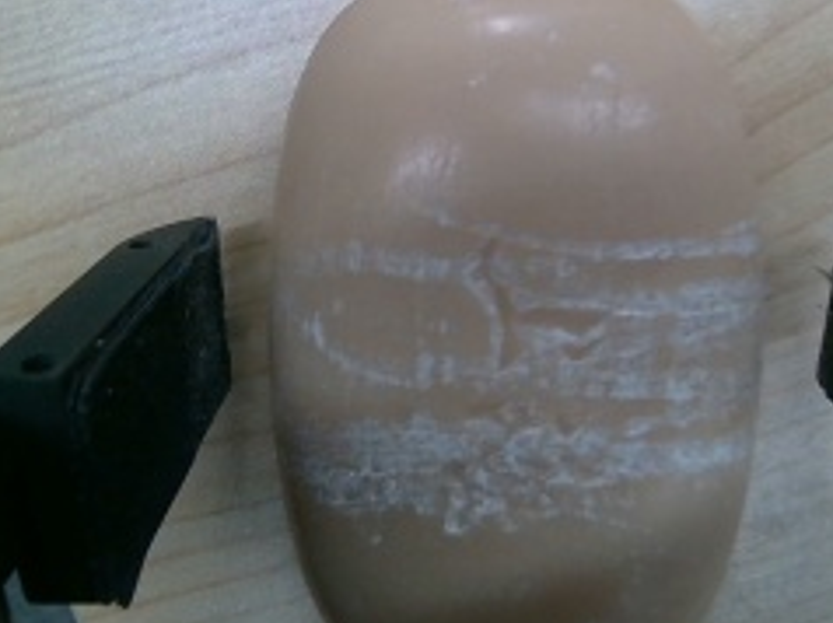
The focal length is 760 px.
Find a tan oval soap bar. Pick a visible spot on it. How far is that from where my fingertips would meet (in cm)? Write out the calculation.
Where the fingertips would meet: at (517, 292), depth ~ 11.2 cm
Tan oval soap bar: at (519, 337), depth ~ 7.5 cm
Forward = object depth - fingertip depth = 7.5 - 11.2 = -3.7 cm
Right of the fingertips ~ -0.3 cm
Down from the fingertips ~ 0.2 cm
Distance = sqrt(forward**2 + right**2 + down**2) = sqrt((-3.7)**2 + (-0.3)**2 + 0.2**2) = 3.7 cm
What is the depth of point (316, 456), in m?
0.079
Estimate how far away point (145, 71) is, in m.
0.101
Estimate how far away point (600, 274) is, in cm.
7.5
